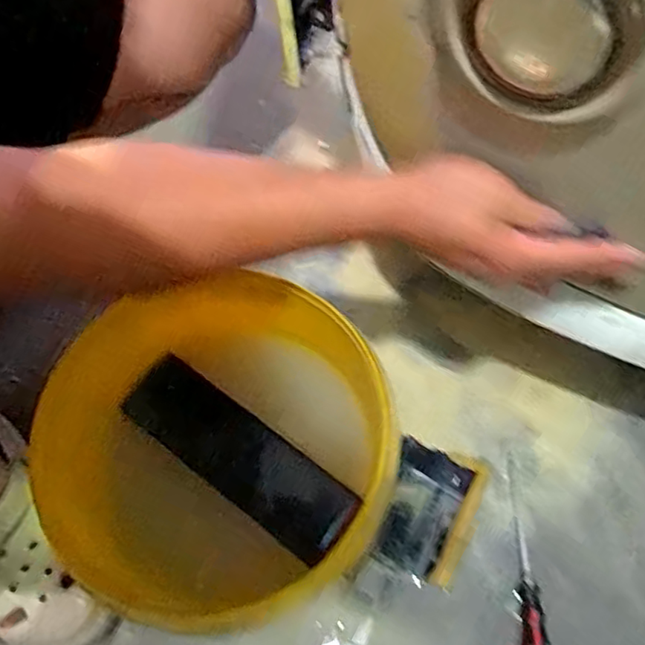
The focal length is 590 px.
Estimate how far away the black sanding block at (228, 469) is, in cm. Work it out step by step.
Opposite edges: (140, 378), (339, 536)
Real size ≈ 21.9 cm
Size in pixels = √((339 - 140)² + (536 - 378)²) = 254 px
Distance from the camera = focal length × real size / size in pixels = 590 × 21.9 / 254 = 50.9 cm
